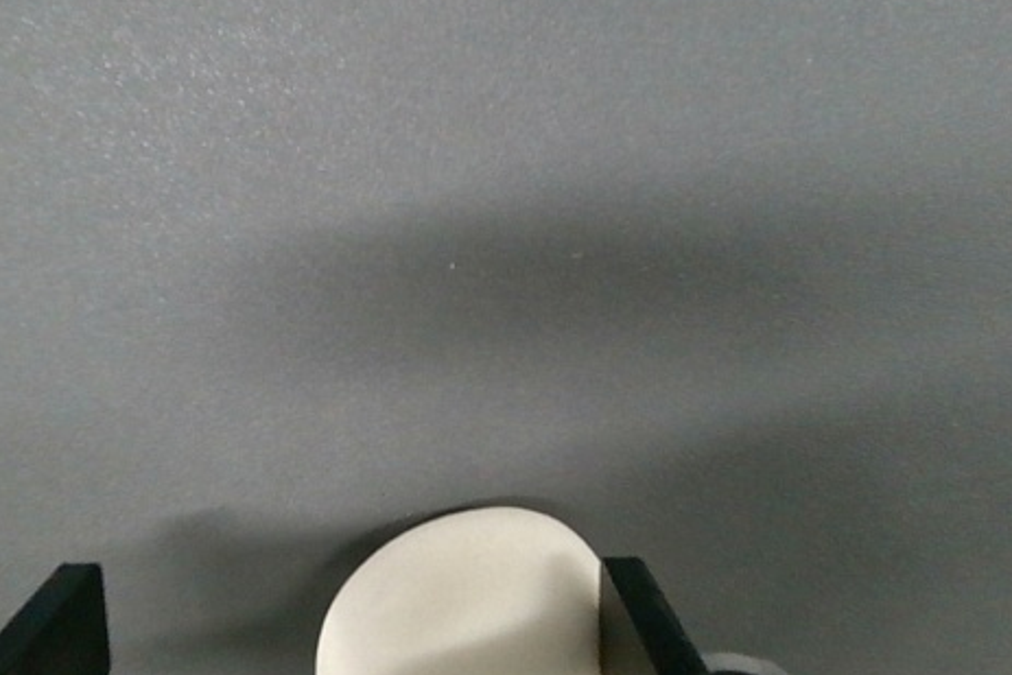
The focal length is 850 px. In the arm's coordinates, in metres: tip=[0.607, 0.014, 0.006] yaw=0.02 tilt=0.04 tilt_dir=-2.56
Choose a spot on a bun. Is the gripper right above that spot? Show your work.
Bun: at (468, 658)
Where the gripper would land: (355, 615)
Offset right in the image ≈ 0.022 m
Offset up in the image ≈ -0.007 m
Image right, in the arm's axes = (cos(yaw), sin(yaw)) = (cos(0.02), sin(0.02)) = (1.000, 0.020)
Image up, in the arm's axes = (-sin(yaw), cos(yaw)) = (-0.020, 1.000)
Move = offset right × image right + offset up × image up = 0.022 × (1.000, 0.020) + (-0.007) × (-0.020, 1.000) = (0.022, -0.007) m
New position = tip + move = (0.607, 0.014) + (0.022, -0.007) = (0.629, 0.007) m
Distance to move = √(0.022² + (-0.007)²) = 0.023 m
Lined up (within 0.02 m)? 0.023 ≥ 0.02, so no
